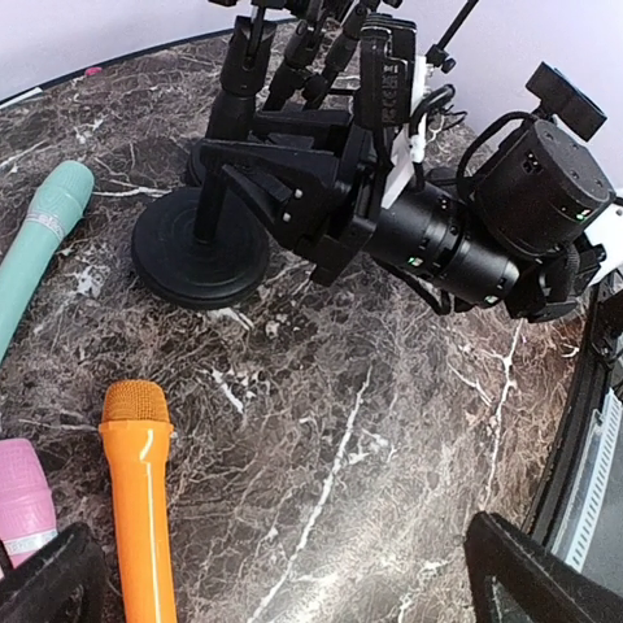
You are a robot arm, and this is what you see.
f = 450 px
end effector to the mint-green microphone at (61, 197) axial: 262 mm
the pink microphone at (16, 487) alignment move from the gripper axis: left by 157 mm; down by 95 mm
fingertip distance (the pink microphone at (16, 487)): 207 mm
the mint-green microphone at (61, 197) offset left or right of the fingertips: left by 174 mm
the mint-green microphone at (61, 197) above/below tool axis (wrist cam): up by 42 mm
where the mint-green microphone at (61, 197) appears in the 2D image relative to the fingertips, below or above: above
